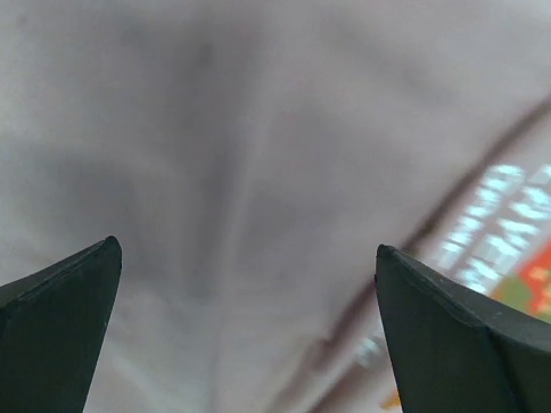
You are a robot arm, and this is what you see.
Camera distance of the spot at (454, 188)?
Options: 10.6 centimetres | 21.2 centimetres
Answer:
21.2 centimetres
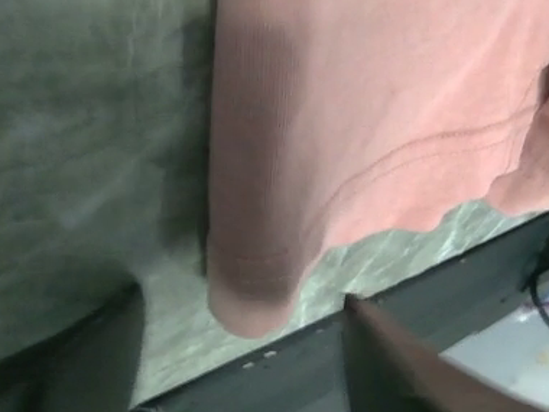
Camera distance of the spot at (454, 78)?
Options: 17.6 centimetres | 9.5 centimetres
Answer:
17.6 centimetres
